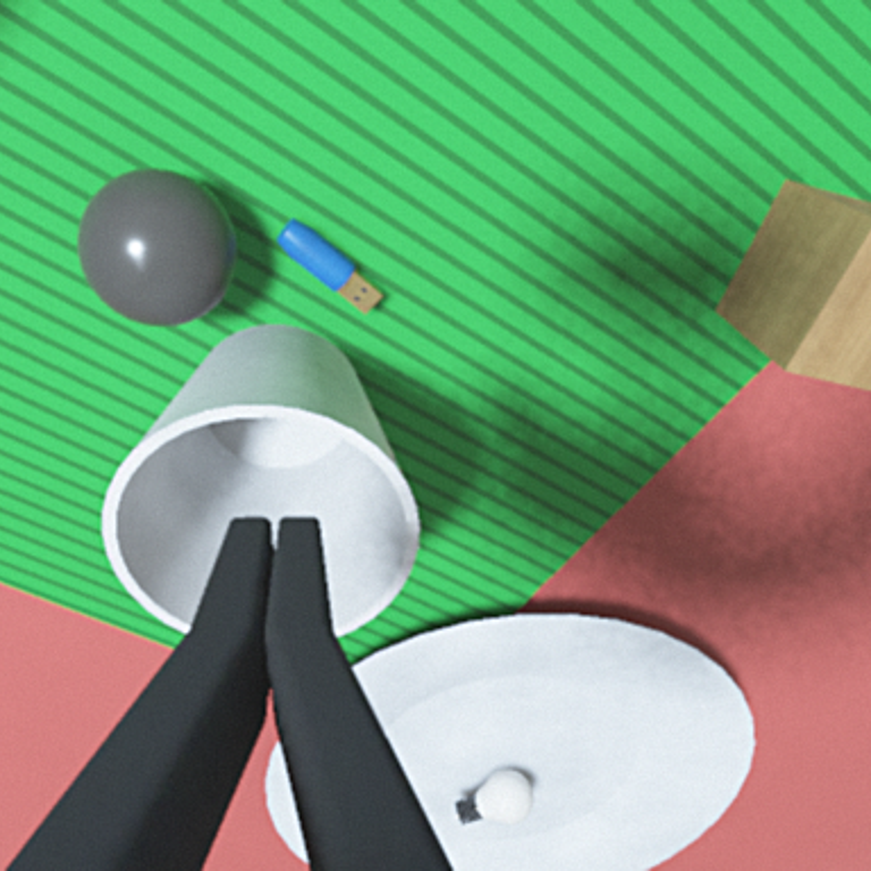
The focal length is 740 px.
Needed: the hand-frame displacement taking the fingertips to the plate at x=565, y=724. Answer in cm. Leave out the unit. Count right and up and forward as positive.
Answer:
(+11.2, -23.0, +15.3)
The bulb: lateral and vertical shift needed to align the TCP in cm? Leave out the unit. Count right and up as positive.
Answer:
(+8.0, -26.0)
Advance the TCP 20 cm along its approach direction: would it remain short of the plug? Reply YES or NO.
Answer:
NO
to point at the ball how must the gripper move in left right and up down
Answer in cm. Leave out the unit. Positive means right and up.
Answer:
(-3.8, +1.3)
